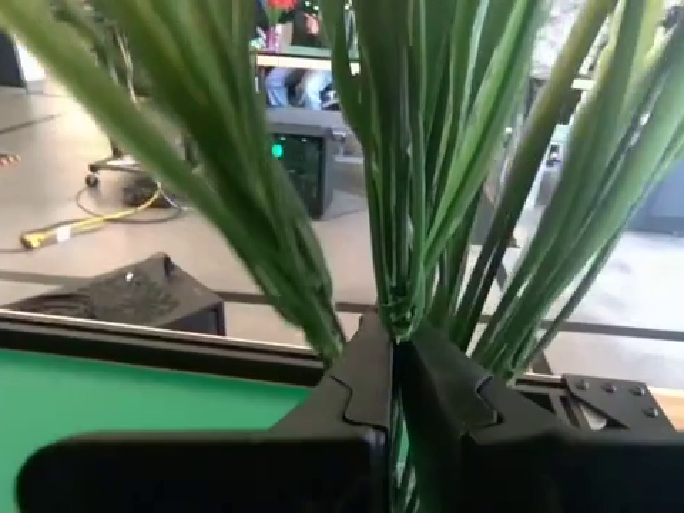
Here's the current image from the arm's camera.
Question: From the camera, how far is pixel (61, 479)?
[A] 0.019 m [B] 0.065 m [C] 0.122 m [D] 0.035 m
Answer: [D]

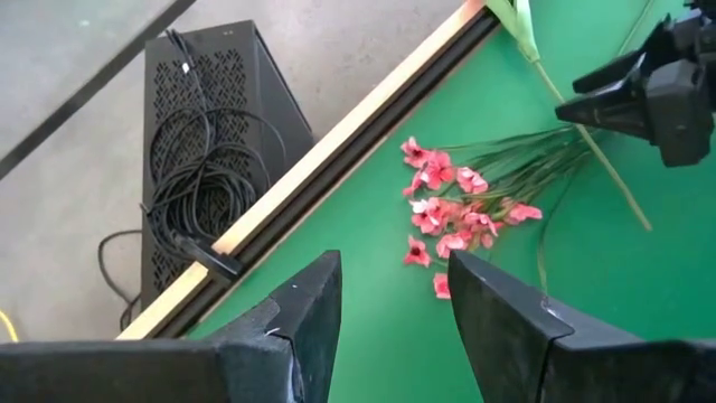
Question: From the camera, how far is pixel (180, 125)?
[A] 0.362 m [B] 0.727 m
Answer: [B]

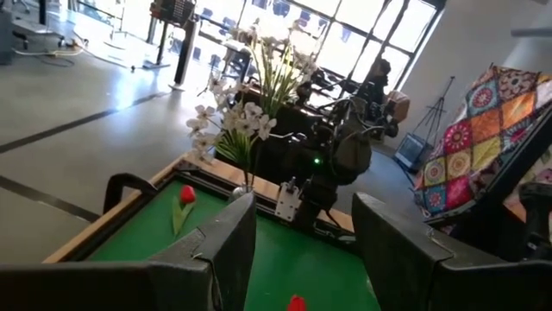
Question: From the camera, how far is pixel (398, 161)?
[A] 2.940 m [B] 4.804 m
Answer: [B]

